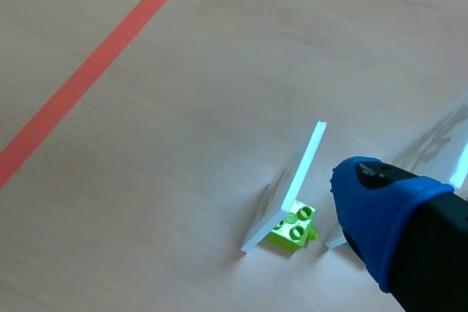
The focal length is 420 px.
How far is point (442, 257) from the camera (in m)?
0.076
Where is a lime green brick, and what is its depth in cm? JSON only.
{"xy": [294, 230], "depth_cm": 30.4}
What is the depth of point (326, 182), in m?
0.341
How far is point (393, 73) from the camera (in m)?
0.394
